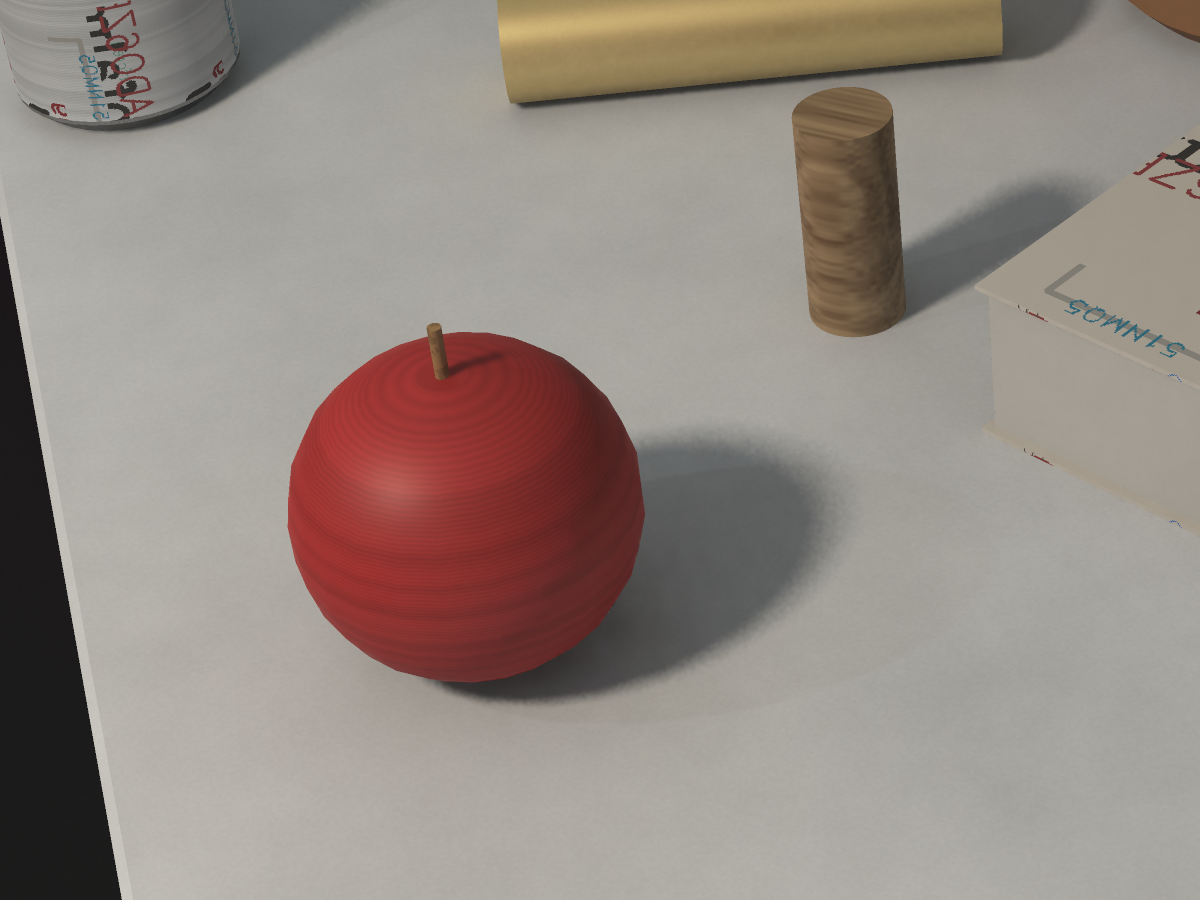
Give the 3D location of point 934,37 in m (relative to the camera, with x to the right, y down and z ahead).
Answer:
(0.073, -0.091, 0.695)

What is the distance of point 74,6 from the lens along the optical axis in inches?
27.64

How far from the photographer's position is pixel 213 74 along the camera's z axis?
28.61 inches

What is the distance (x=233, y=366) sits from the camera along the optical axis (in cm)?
64.7

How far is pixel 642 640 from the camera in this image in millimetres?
565

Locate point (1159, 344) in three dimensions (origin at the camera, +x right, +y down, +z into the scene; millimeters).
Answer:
(99, -19, 560)

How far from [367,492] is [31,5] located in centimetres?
22.4

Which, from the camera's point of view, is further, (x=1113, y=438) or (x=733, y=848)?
(x=1113, y=438)

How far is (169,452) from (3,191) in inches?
4.50

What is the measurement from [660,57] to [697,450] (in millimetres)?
125

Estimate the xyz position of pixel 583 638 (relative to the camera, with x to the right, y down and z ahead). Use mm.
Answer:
(-3, 33, 551)

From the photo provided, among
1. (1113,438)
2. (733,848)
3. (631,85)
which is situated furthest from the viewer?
(631,85)

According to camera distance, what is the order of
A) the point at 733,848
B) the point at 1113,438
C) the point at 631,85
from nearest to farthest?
the point at 733,848
the point at 1113,438
the point at 631,85

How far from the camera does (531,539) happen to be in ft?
1.727

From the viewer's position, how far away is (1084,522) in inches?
22.71

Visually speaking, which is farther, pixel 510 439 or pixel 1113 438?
pixel 1113 438

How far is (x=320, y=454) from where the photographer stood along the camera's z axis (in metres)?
0.538

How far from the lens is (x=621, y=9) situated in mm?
696

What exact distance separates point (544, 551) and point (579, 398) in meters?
0.029

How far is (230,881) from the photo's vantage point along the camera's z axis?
0.529m

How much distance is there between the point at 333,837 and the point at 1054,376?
0.158 meters

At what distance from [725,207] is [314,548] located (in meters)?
0.168

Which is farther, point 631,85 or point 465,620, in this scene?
point 631,85
